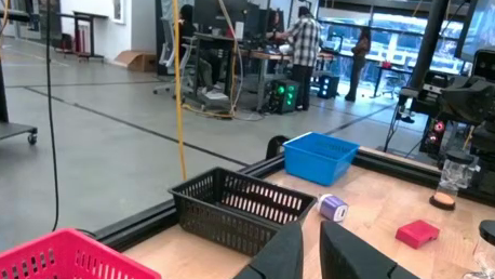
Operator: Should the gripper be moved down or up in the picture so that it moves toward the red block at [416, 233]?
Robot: down
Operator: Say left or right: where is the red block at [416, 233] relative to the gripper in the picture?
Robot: right
